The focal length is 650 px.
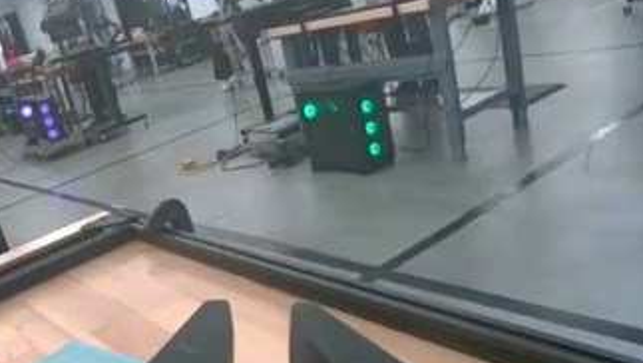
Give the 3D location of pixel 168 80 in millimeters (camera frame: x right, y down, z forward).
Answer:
(-1251, -819, 5178)

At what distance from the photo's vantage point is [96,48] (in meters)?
5.026

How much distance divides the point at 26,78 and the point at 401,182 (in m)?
3.208

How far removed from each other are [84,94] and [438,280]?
12.173 ft

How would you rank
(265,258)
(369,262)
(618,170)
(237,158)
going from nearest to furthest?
(265,258)
(369,262)
(618,170)
(237,158)

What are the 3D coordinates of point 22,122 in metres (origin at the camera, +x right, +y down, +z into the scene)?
(-2.395, -0.486, 4.900)

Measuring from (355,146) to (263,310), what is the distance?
122.98 inches

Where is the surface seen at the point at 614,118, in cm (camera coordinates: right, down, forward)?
(146.8, -31.0, 364.1)

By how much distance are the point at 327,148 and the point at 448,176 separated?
2.423 ft

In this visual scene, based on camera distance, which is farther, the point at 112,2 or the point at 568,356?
the point at 112,2

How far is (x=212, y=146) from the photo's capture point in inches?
189.76

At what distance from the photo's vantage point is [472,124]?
4.107 metres

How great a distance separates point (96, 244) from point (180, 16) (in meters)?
4.696

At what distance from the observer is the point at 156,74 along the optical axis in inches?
203.34

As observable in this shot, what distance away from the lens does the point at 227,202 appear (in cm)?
375.9

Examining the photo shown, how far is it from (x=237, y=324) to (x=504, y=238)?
7.200 ft

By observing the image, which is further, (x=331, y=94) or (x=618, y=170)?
(x=331, y=94)

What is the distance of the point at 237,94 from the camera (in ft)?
17.107

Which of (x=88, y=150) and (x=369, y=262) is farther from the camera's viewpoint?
(x=88, y=150)

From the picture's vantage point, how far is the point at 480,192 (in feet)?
10.058

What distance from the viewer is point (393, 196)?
3.250m

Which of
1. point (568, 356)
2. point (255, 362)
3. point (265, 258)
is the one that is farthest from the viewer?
point (265, 258)

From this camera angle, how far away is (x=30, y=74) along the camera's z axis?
4885 millimetres
